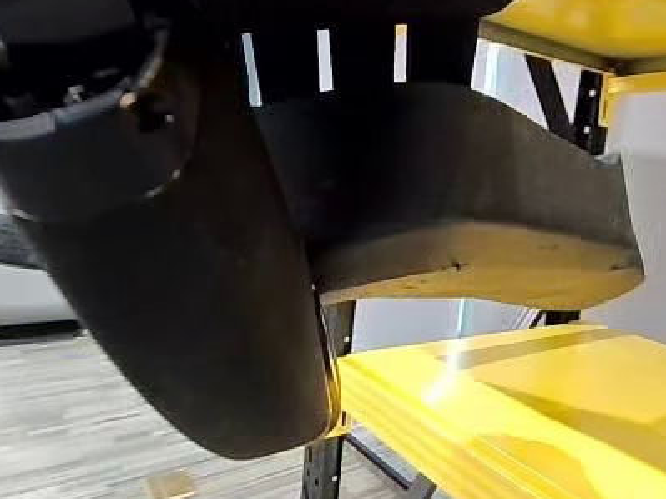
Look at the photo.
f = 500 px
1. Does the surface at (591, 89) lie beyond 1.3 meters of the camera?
nope
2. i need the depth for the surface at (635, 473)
0.292 meters or so.
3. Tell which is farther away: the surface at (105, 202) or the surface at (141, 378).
The surface at (141, 378) is more distant.
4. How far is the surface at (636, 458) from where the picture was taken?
Around 0.309 meters.
